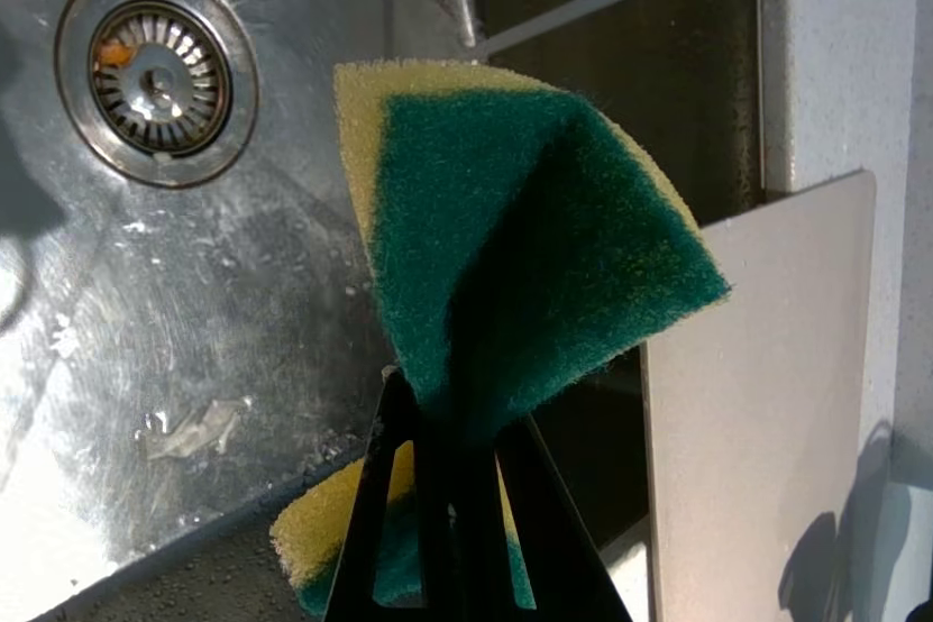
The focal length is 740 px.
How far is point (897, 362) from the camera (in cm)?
55.2
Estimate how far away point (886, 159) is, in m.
0.477
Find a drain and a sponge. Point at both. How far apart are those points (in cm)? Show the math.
Drain: pixel (154, 57), depth ≈ 41.2 cm
Sponge: pixel (539, 254), depth ≈ 9.4 cm
Offset in the image plane ≈ 23.5 cm
Depth offset = 41.2 − 9.4 = 31.8 cm
Distance = √(offset in the image plane² + depth offset²) = √(23.5² + 31.8²) = 39.5 cm
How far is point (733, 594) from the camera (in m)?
0.433
